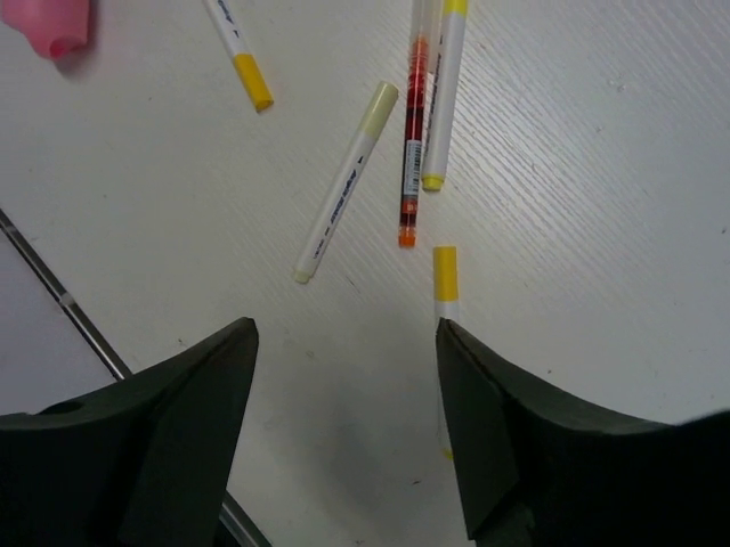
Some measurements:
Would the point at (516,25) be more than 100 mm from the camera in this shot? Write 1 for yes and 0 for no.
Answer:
1
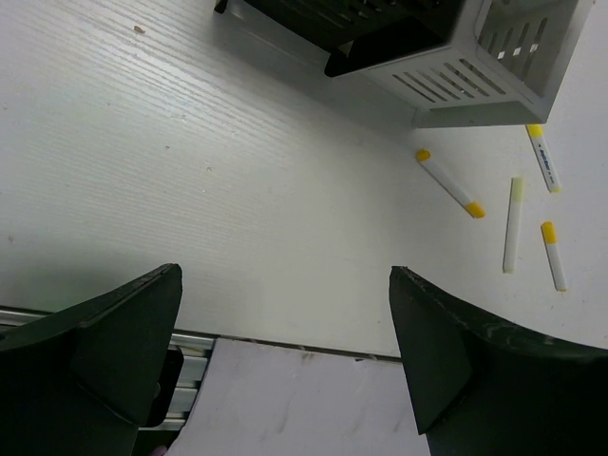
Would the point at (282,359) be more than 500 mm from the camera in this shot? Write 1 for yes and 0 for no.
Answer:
0
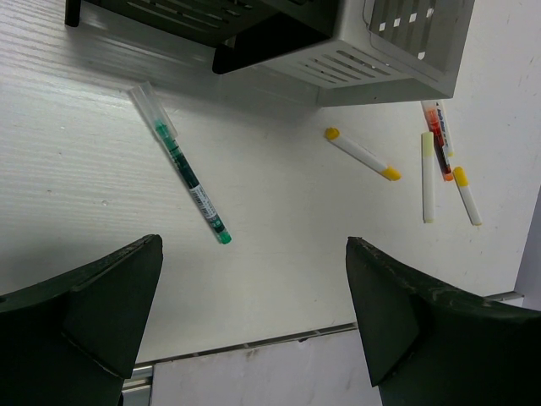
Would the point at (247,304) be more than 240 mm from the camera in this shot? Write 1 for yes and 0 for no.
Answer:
1
